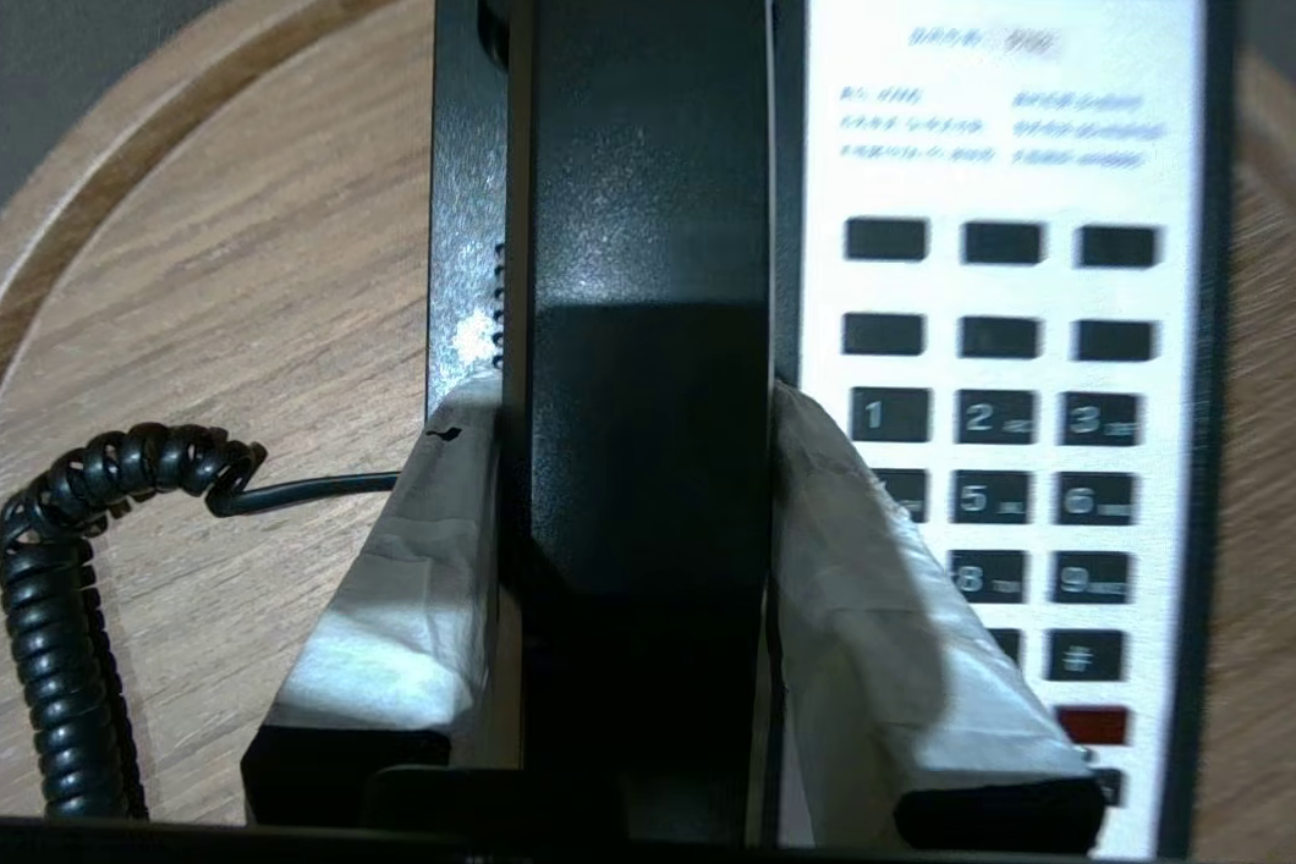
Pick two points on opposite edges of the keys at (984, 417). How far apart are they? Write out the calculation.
True size ≈ 1.5 cm
Edge pixels: (957, 417), (1034, 417)
Size in the image = 1034 - 957 = 77 px
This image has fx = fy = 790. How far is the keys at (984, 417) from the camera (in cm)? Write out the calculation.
Depth = focal length · true size / size in the image = 790 · 1.5 / 77 = 15.4 cm
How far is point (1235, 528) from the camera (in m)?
0.189
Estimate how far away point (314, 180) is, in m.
0.192
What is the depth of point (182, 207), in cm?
19.0
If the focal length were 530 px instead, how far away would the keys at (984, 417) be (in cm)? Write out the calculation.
Depth = focal length · true size / size in the image = 530 · 1.5 / 77 = 10.3 cm
